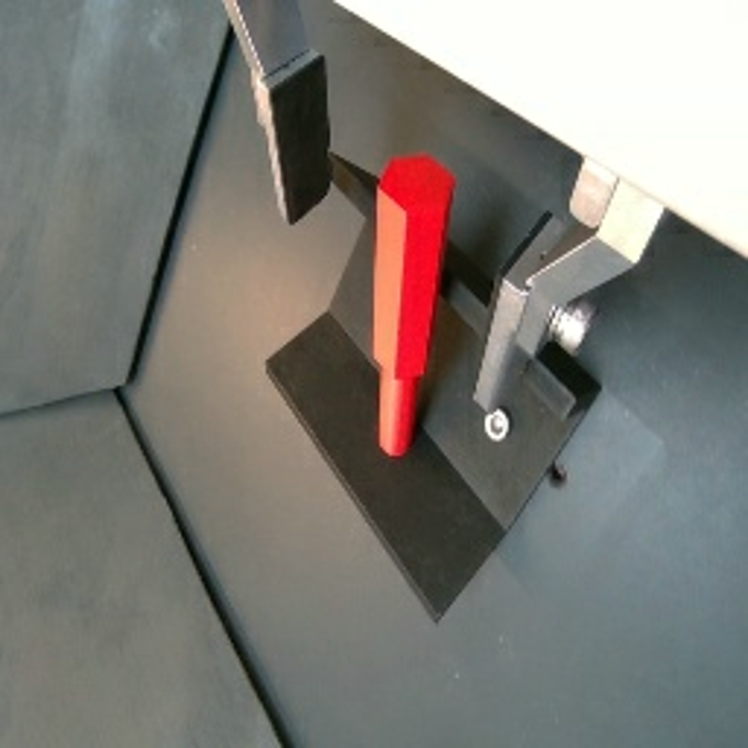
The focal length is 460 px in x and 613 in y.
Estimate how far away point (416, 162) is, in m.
0.132
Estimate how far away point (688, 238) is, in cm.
15.5
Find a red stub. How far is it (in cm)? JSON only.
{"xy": [413, 200], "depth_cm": 12.4}
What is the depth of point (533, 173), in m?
0.184
